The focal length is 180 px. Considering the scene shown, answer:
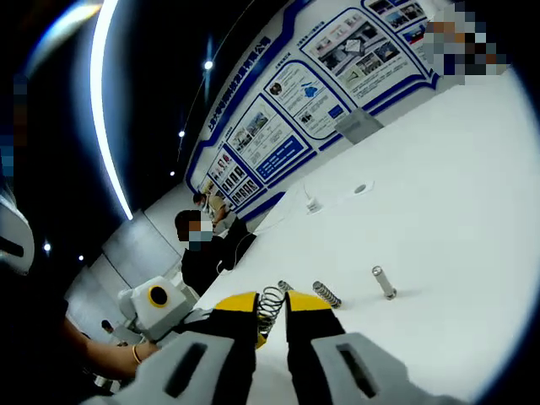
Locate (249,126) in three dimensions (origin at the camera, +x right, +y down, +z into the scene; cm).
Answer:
(-37.6, -129.3, 255.5)

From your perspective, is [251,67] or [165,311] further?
[251,67]

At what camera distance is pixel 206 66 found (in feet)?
5.422

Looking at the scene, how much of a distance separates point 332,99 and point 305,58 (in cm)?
62.1

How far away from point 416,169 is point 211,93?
3124mm

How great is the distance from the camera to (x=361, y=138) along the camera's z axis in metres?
1.192

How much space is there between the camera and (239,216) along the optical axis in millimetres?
4411

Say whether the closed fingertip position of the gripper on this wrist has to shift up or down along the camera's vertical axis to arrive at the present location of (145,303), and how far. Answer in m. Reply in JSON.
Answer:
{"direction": "down", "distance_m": 0.042}

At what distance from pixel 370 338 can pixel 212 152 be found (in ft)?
12.230

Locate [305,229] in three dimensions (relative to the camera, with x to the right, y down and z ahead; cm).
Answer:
(9.8, 6.6, 54.2)

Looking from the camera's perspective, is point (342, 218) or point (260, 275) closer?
point (342, 218)

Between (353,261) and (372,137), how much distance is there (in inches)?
32.13

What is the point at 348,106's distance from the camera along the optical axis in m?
1.698

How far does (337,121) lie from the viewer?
1898mm

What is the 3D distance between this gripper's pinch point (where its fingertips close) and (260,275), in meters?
0.405

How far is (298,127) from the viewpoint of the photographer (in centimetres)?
221.1

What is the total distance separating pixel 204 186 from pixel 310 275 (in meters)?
4.429

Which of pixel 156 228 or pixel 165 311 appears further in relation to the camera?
pixel 156 228

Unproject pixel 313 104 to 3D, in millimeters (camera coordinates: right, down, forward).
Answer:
(498, -1293, 1886)

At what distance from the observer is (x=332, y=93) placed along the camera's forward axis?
167.9 centimetres

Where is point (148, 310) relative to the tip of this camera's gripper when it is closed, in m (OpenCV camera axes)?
(-0.140, 0.049, 0.008)

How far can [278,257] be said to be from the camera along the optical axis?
1.681 ft

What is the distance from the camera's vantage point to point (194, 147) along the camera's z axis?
353.5cm

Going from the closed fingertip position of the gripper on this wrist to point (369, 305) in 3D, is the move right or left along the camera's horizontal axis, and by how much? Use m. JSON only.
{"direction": "right", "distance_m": 0.122}

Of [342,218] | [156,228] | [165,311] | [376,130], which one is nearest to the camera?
[165,311]

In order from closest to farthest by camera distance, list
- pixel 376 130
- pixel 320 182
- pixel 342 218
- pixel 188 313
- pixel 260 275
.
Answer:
pixel 188 313
pixel 342 218
pixel 260 275
pixel 320 182
pixel 376 130

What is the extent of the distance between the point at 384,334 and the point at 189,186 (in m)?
5.361
